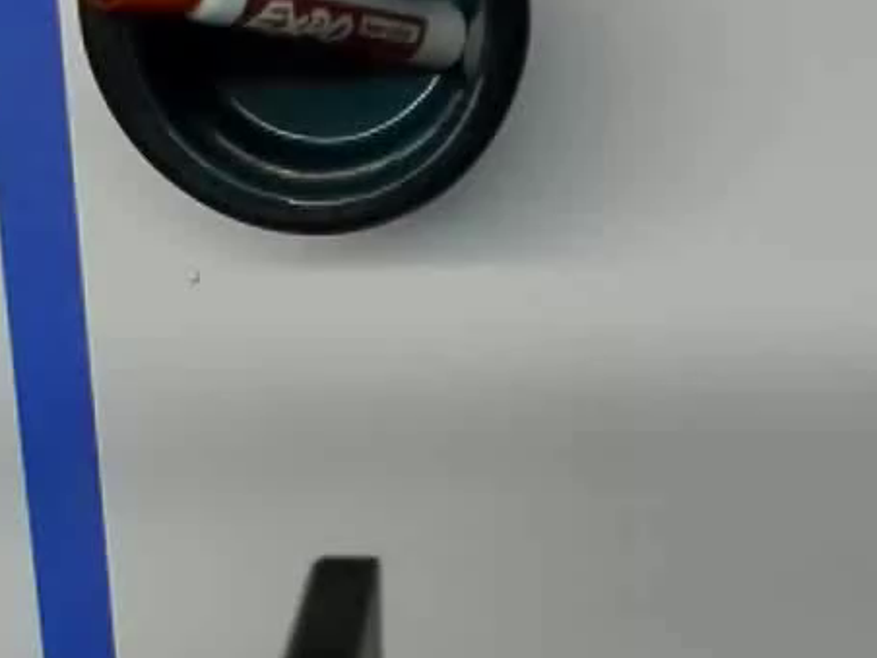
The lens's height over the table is 43 cm.
